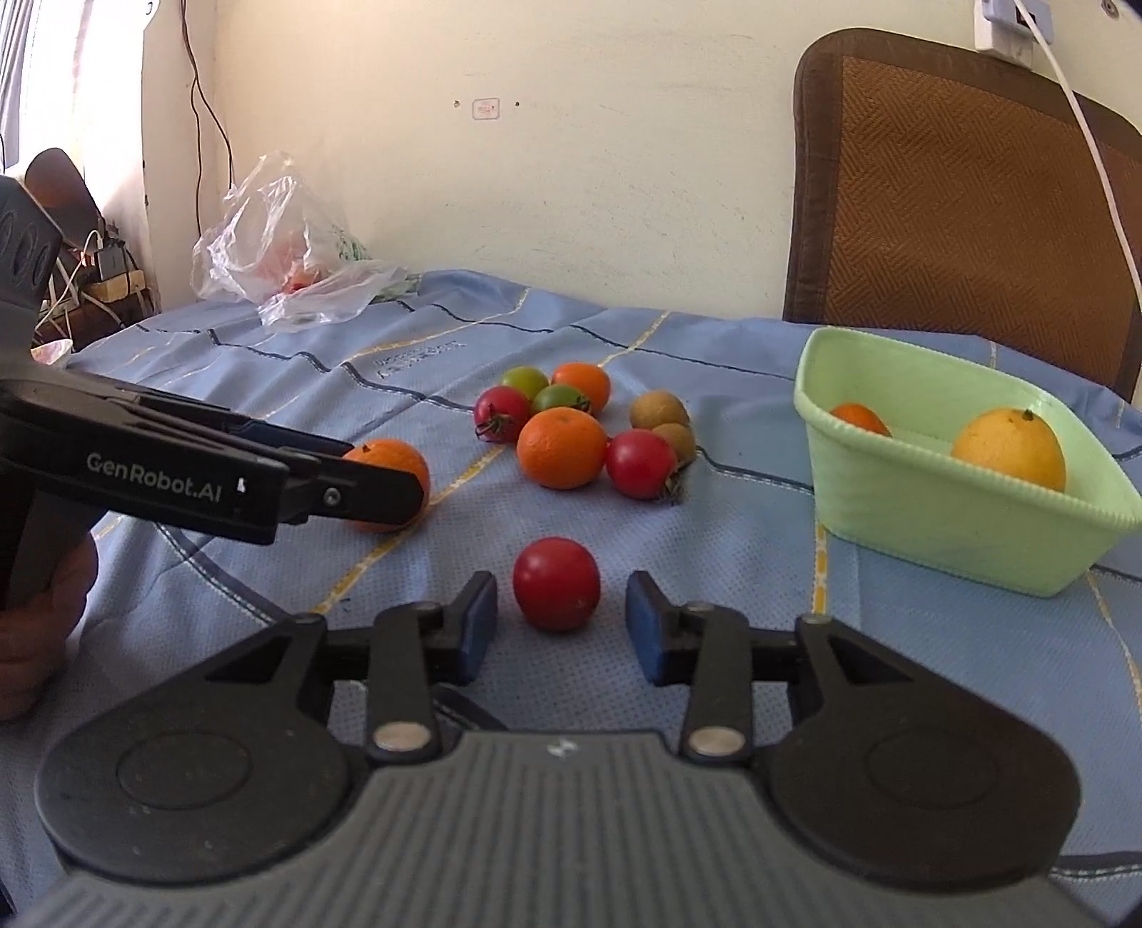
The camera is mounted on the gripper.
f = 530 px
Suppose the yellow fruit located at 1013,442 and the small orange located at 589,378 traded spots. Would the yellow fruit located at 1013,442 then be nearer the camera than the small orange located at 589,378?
no
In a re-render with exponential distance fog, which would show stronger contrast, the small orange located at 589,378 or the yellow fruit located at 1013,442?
the yellow fruit
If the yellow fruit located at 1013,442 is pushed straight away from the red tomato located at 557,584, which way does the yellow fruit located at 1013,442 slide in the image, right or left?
right
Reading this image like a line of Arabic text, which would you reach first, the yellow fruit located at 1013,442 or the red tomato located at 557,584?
the yellow fruit
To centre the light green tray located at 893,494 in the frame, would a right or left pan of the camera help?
right
